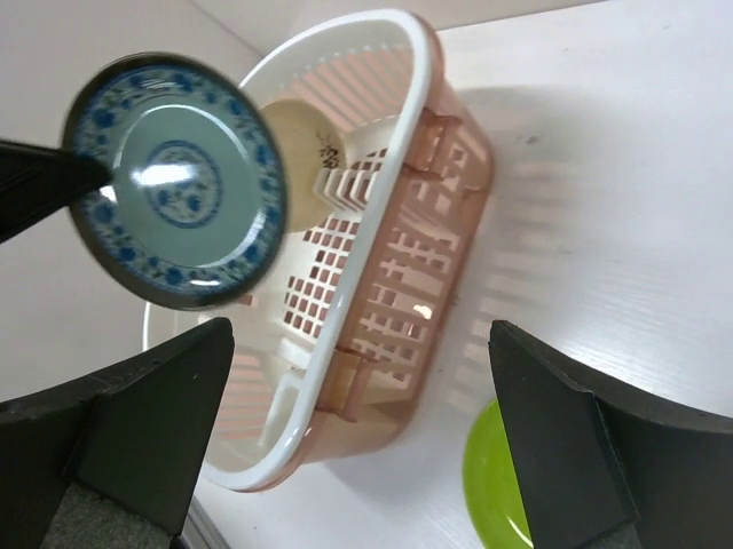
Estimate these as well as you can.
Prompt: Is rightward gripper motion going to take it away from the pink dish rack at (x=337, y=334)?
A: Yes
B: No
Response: A

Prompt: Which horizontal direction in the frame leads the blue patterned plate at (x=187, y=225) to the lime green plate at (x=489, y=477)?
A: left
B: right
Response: B

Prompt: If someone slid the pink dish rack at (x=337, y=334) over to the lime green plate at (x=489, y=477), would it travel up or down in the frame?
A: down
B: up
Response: A

